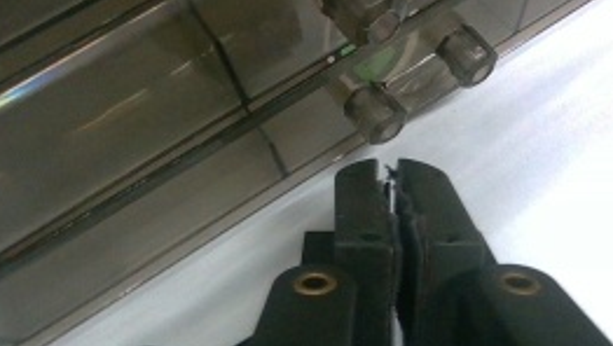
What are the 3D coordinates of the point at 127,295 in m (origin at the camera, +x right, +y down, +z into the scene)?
(-0.043, 0.029, 0.123)

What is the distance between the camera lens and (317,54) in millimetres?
95

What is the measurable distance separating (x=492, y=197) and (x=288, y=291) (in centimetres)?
6.9

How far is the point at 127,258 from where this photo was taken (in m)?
0.117

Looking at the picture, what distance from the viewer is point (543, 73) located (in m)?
0.130

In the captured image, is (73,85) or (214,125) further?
(214,125)

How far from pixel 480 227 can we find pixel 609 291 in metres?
0.031

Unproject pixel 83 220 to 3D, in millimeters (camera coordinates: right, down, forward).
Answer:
(-42, 9, 97)

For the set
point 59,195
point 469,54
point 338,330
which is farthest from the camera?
point 469,54

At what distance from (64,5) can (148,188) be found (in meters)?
0.043

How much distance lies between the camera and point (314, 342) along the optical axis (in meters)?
0.060

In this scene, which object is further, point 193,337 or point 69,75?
point 193,337

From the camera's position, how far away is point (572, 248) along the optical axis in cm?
11.1

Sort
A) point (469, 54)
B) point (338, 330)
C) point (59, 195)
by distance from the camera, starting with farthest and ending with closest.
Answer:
point (469, 54), point (59, 195), point (338, 330)

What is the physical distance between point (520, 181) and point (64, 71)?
99mm

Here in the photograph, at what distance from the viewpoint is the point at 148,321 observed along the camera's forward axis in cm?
12.0

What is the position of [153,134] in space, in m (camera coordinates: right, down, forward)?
(-0.026, -0.007, 0.089)

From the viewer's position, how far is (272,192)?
0.125 m

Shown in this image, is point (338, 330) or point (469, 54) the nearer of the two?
point (338, 330)

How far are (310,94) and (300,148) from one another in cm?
1.8

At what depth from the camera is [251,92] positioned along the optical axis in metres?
0.094

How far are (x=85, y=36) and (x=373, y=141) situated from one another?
5.8cm

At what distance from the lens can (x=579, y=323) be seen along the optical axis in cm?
6.0
